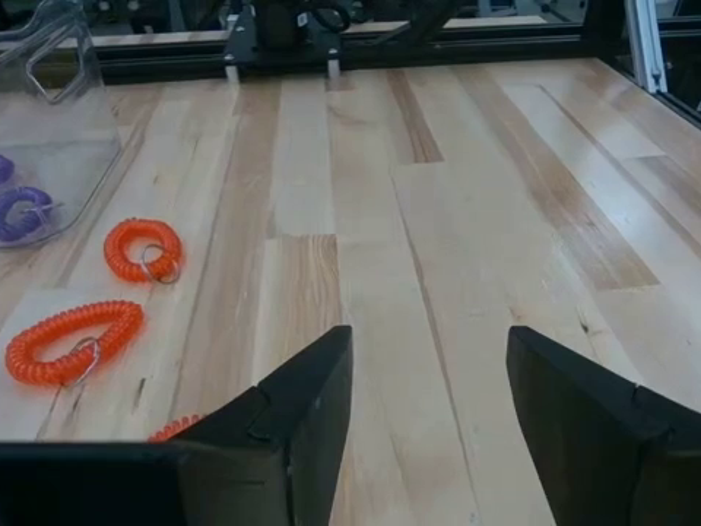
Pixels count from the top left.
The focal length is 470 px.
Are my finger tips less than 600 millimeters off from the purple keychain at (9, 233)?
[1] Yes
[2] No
[1]
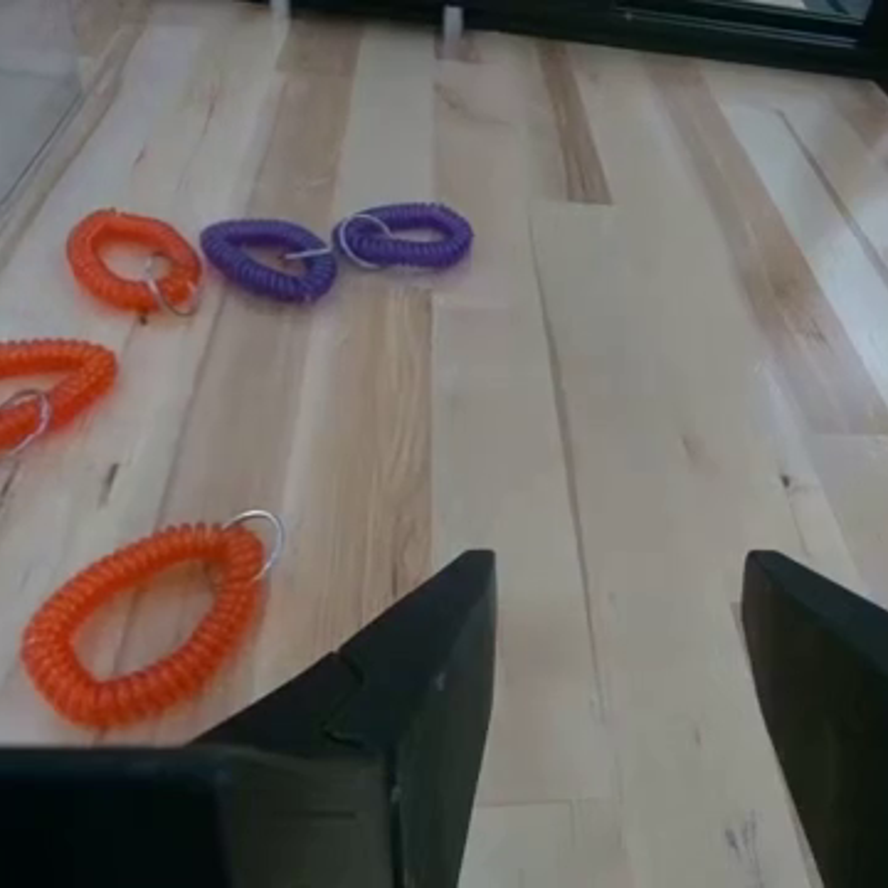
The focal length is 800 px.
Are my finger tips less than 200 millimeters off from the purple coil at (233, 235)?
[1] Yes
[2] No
[2]
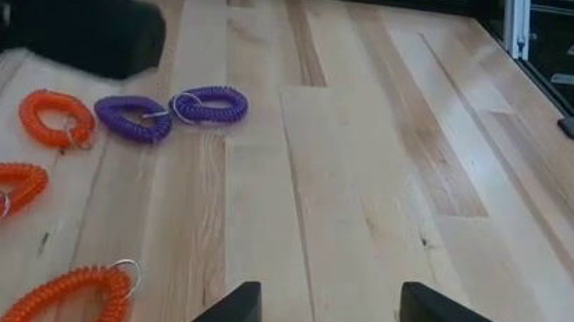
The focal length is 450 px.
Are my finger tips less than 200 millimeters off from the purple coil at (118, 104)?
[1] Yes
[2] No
[2]
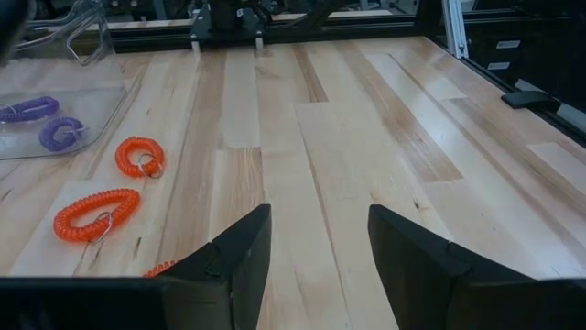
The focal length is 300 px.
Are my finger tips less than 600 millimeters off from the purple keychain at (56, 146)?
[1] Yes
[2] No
[1]
